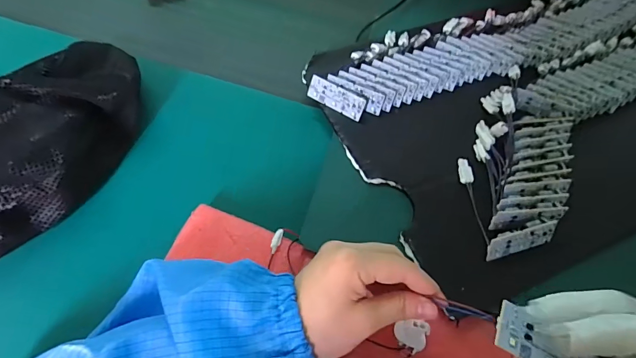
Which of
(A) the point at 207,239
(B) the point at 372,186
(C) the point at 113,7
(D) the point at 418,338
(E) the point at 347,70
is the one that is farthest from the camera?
(C) the point at 113,7

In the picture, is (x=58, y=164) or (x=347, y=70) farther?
(x=347, y=70)

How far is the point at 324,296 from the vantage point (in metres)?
0.23

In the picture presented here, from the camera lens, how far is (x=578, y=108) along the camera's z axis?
40.5 centimetres

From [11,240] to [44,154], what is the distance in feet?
0.27

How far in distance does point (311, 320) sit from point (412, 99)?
0.28 metres

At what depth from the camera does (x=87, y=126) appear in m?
0.35

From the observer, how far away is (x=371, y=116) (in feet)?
1.34

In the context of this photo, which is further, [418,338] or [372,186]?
[372,186]

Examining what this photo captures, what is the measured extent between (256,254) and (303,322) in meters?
0.10

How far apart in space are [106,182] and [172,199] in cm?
6.9

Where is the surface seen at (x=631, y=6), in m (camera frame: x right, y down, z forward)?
(0.422, -0.232, 0.511)

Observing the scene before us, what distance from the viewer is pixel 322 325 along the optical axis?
0.23 meters

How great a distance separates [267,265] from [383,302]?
11.1cm

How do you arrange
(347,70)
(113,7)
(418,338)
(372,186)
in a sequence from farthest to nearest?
(113,7), (347,70), (372,186), (418,338)

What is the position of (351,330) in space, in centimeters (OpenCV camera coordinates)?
(2.1, 9.3, 23.5)

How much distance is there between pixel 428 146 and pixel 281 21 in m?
0.32

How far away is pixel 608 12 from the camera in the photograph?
1.656ft

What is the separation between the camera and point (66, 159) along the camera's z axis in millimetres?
323

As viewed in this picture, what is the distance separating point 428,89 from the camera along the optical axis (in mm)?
420

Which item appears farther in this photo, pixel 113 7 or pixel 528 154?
pixel 113 7

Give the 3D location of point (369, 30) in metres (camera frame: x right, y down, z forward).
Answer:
(0.070, -0.204, 0.517)

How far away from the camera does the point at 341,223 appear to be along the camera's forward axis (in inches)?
13.64
